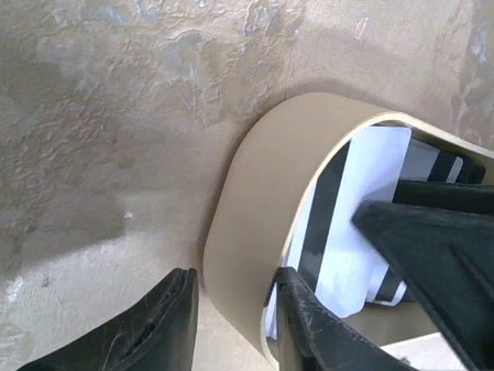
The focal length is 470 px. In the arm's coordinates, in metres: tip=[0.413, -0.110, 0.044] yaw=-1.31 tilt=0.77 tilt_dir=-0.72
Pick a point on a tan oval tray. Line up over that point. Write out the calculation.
Tan oval tray: pixel (299, 133)
Spot straight below the gripper: (178, 235)
Offset right in the picture ≈ 0.032 m
Offset up in the picture ≈ 0.039 m
Picture right, in the arm's axes = (cos(yaw), sin(yaw)) = (cos(-1.31), sin(-1.31)) = (0.258, -0.966)
Picture up, in the arm's axes = (-sin(yaw), cos(yaw)) = (0.966, 0.258)
Move = offset right × picture right + offset up × picture up = 0.032 × (0.258, -0.966) + 0.039 × (0.966, 0.258) = (0.046, -0.021) m
Goal = tip + move = (0.413, -0.110) + (0.046, -0.021) = (0.459, -0.131) m
Distance to move = √(0.046² + (-0.021)²) = 0.051 m
Lined up already (within 0.02 m)? 0.051 ≥ 0.02, so no
